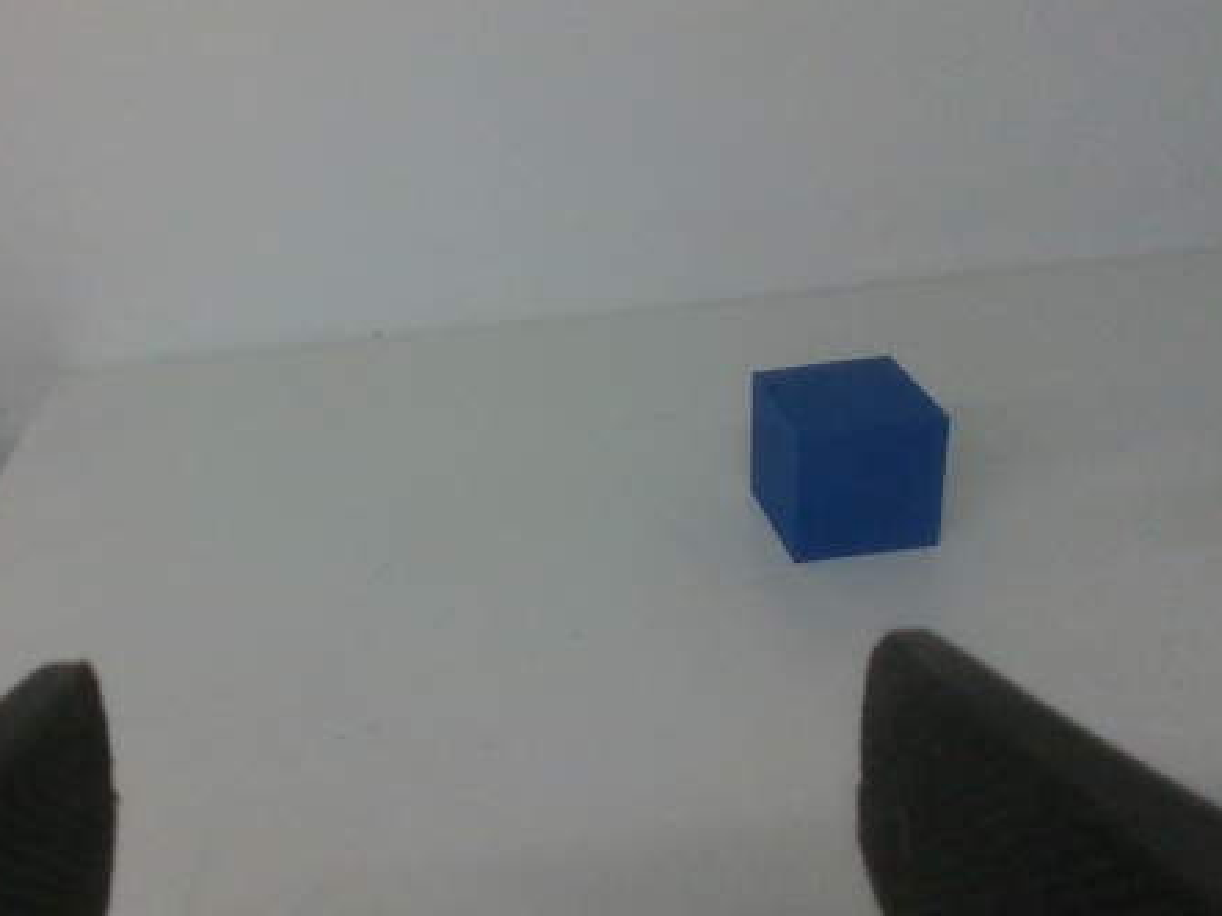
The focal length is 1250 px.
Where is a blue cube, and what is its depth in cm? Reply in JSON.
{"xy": [850, 423], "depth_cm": 41.8}
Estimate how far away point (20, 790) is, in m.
0.098
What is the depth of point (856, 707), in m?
0.369
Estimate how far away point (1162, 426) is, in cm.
49.4
